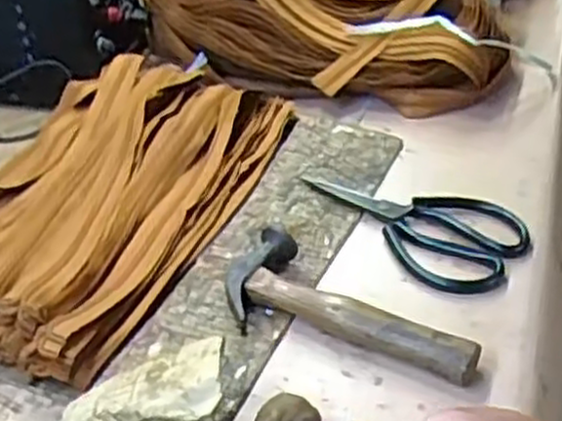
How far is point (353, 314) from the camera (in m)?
0.566
